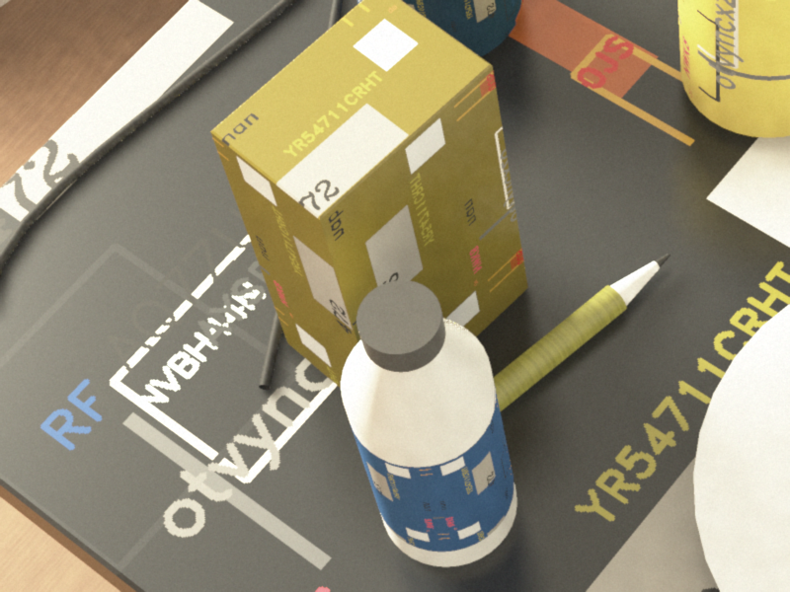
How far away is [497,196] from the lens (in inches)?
33.48

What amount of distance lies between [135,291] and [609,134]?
224mm

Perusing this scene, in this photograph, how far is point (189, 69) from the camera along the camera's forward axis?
3.313 feet

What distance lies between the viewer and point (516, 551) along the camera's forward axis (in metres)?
0.860

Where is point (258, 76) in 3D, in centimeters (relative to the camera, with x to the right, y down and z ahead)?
(-6.4, -10.4, 100.2)

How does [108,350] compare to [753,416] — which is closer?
[753,416]

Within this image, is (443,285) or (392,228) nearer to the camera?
(392,228)

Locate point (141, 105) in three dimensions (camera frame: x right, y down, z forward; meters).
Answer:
(-0.119, -0.090, 1.003)

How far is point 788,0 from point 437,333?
0.226 meters

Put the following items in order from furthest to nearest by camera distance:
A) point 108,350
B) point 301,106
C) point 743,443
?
1. point 108,350
2. point 743,443
3. point 301,106

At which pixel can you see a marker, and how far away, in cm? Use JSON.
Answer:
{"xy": [570, 334], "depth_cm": 89.4}

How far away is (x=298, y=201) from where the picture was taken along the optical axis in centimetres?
76.6

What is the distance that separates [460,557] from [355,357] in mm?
121

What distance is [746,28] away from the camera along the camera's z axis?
0.875 meters

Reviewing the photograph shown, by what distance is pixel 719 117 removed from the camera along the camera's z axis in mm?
940

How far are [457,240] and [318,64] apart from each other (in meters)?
0.098

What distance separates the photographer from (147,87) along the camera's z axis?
100.8 cm

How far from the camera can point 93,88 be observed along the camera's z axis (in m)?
2.043
